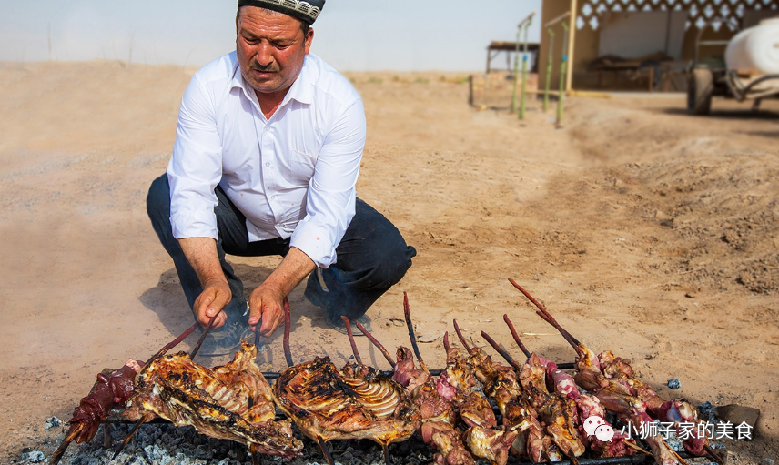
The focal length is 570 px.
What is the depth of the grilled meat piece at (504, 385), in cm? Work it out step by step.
Edge pixels: (492, 363), (519, 398)
Physical span ≈ 17.0 cm
Span in the image = sqrt((519 - 492)^2 + (398 - 363)^2) = 44 px
Distance = focal length * physical span / span in the image = 570 * 17.0 / 44 = 220.2 cm
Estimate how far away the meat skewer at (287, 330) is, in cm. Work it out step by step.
Edge pixels: (284, 298), (289, 366)
Physical span ≈ 25.6 cm
Span in the image = sqrt((289 - 284)^2 + (366 - 298)^2) = 68 px
Distance = focal length * physical span / span in the image = 570 * 25.6 / 68 = 214.6 cm
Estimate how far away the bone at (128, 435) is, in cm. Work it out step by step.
Edge pixels: (145, 414), (111, 459)
Physical span ≈ 18.0 cm
Span in the image = sqrt((145 - 111)^2 + (459 - 414)^2) = 56 px
Distance = focal length * physical span / span in the image = 570 * 18.0 / 56 = 183.2 cm
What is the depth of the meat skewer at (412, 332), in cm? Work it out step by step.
Edge pixels: (403, 292), (426, 372)
Physical span ≈ 33.4 cm
Span in the image = sqrt((426 - 403)^2 + (372 - 292)^2) = 83 px
Distance = focal length * physical span / span in the image = 570 * 33.4 / 83 = 229.4 cm
